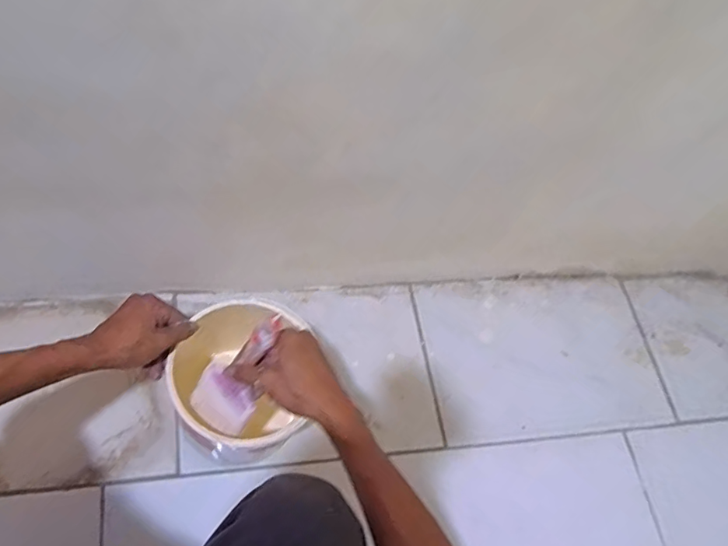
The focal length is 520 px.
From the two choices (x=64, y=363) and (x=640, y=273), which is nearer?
(x=64, y=363)

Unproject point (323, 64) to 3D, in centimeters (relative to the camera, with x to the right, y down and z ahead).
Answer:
(-3.9, -19.1, 49.1)

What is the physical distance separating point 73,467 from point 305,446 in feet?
1.054

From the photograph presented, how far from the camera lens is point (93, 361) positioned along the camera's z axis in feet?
1.610

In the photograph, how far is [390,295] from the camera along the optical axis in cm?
86.3

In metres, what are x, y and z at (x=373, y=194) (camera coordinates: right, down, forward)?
(0.009, -0.098, 0.667)

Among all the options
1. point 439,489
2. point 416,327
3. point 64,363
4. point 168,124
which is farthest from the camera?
point 416,327

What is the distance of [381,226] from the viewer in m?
0.735

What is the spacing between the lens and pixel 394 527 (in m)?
0.431

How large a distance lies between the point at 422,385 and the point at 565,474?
0.232 metres

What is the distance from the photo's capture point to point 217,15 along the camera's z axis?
45.1 centimetres

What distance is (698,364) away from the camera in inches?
35.49

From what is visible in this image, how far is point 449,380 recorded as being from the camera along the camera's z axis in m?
0.821

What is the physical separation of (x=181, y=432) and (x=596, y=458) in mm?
604

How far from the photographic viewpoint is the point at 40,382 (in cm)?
45.2

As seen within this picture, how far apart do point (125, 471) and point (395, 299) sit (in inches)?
19.02

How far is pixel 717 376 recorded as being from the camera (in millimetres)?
895

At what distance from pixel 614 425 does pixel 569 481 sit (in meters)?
0.122

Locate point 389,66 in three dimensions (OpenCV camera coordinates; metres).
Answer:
(0.021, -0.191, 0.504)

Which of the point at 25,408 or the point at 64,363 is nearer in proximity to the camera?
the point at 64,363

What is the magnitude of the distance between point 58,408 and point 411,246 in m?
0.559

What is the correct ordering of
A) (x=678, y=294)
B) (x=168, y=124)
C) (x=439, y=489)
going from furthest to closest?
(x=678, y=294) > (x=439, y=489) > (x=168, y=124)

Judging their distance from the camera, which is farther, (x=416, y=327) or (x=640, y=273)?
(x=640, y=273)
